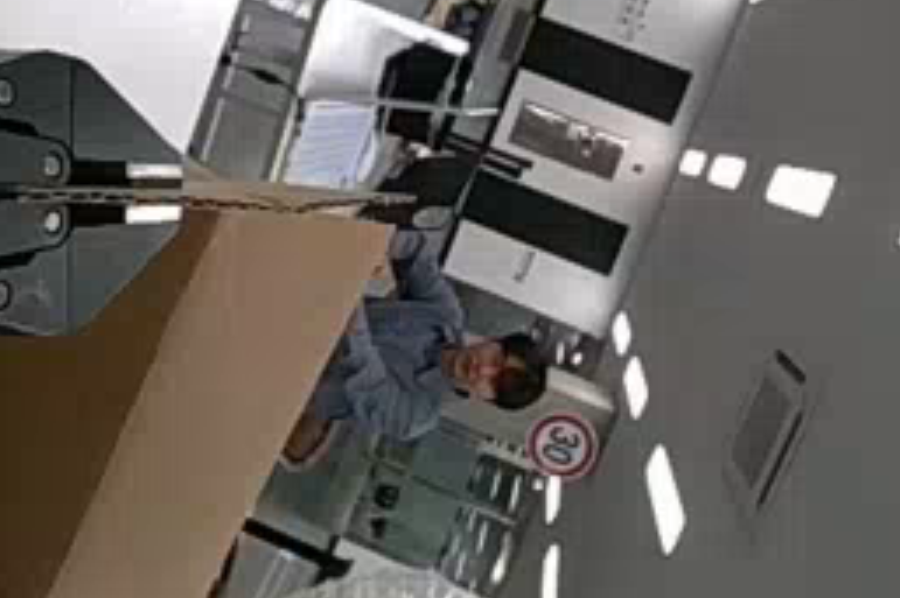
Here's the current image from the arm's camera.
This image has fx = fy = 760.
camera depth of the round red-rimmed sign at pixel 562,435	486.5 cm
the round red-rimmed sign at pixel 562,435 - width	45.5 cm
